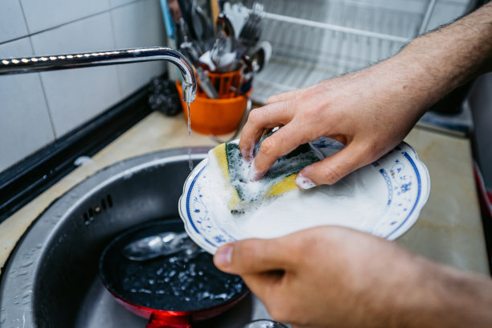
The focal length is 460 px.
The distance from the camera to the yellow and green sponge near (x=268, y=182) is 17.3 inches.
